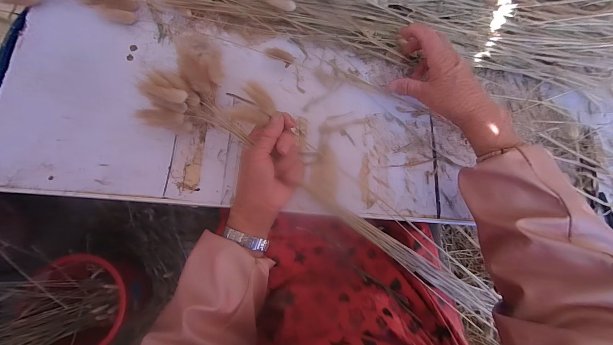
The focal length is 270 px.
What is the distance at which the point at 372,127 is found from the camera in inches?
15.88

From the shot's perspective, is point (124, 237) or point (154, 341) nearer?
point (154, 341)

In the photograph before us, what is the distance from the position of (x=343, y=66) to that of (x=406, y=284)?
0.334 m

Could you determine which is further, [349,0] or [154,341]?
[349,0]

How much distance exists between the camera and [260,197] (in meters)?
0.314

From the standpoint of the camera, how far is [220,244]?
29.9cm

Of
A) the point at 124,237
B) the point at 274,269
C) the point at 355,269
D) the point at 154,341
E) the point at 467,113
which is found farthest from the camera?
the point at 124,237

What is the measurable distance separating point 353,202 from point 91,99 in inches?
15.24

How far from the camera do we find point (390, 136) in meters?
0.404

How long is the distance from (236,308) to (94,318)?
593mm

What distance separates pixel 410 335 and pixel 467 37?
0.423 metres

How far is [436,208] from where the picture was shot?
15.21 inches

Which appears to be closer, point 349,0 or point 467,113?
point 467,113

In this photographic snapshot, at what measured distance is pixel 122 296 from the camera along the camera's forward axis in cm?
60.3

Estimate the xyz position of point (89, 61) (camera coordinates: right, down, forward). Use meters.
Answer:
(-0.305, -0.156, 0.378)

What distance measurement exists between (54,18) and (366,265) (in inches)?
22.89

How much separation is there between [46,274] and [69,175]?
0.399m

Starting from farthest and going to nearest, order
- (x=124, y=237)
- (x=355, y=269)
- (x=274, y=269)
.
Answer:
(x=124, y=237) → (x=355, y=269) → (x=274, y=269)

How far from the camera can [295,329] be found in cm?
30.3

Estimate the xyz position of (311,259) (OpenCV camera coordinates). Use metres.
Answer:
(0.007, 0.125, 0.385)

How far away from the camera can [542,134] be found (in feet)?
1.377

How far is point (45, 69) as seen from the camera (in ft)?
1.220

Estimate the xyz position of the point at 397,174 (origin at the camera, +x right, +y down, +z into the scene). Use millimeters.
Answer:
(133, 3, 392)
